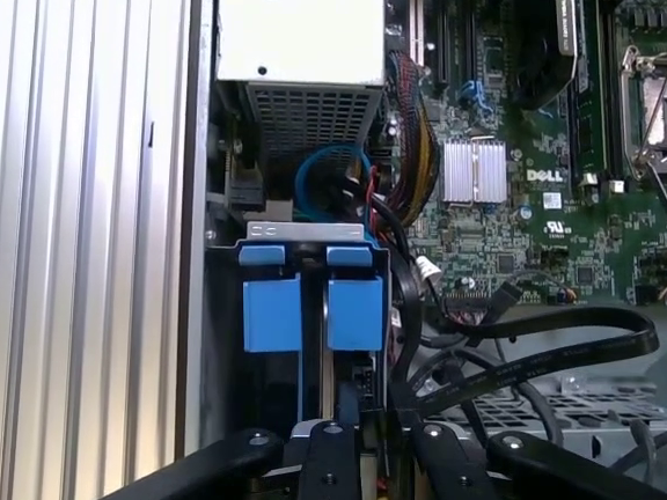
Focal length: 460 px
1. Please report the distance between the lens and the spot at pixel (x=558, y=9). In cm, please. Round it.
26 centimeters
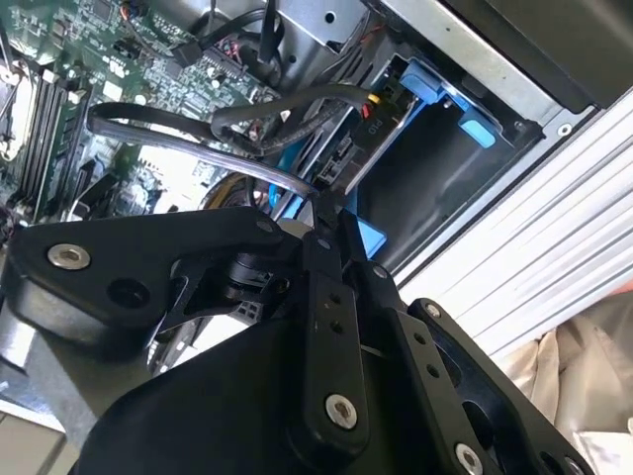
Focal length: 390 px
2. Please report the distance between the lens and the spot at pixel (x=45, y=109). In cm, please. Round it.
31 centimeters
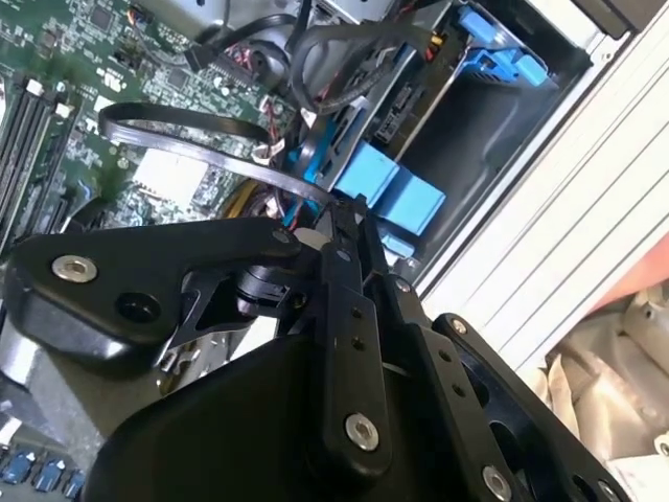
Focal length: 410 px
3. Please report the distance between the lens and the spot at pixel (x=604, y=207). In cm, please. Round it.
40 centimeters
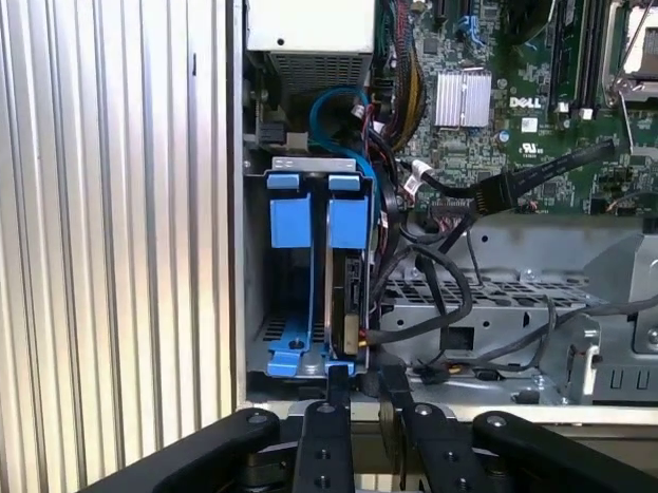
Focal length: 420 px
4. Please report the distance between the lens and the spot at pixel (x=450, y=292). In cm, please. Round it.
33 centimeters
